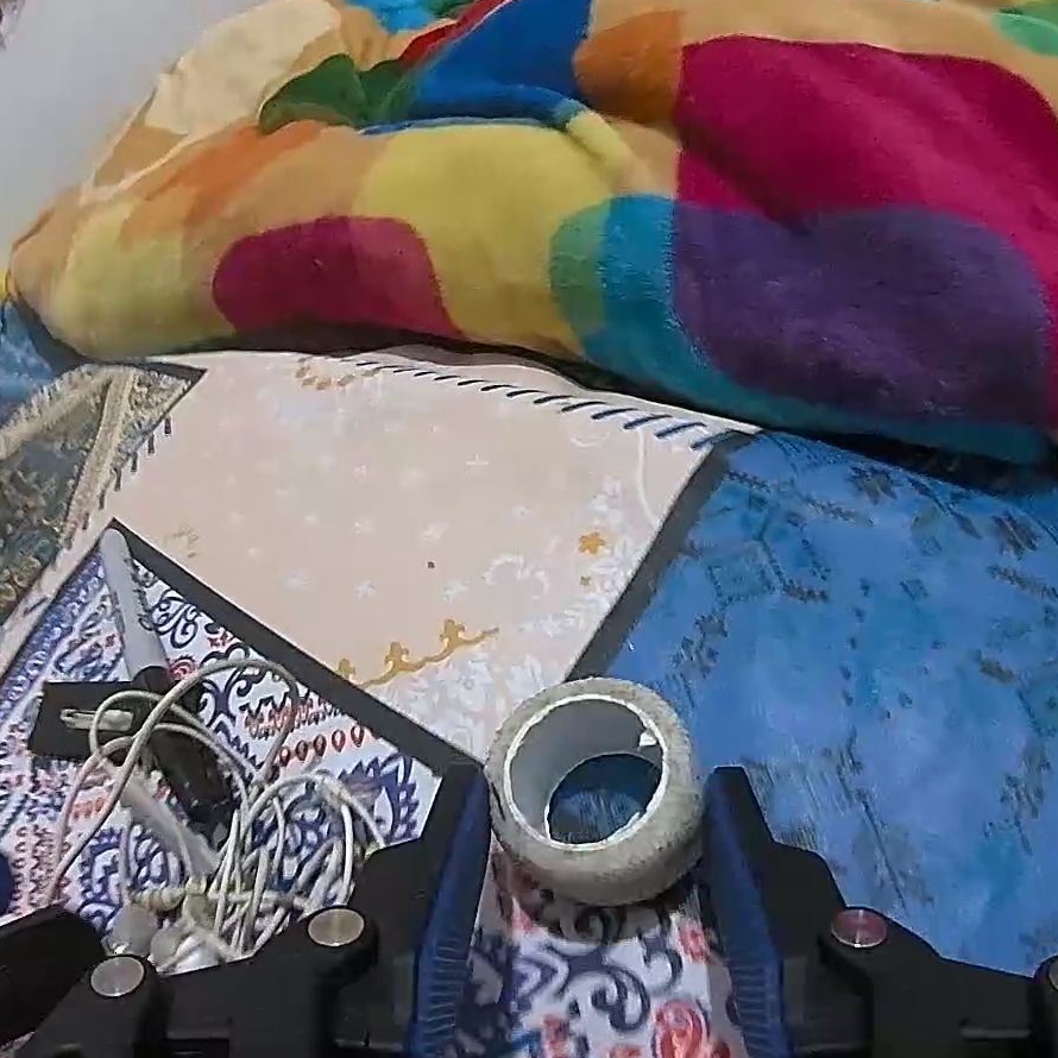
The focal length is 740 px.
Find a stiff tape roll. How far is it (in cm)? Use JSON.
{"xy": [578, 723], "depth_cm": 13.0}
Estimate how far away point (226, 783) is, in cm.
16.3
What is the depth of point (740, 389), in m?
0.227
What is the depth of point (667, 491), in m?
0.181
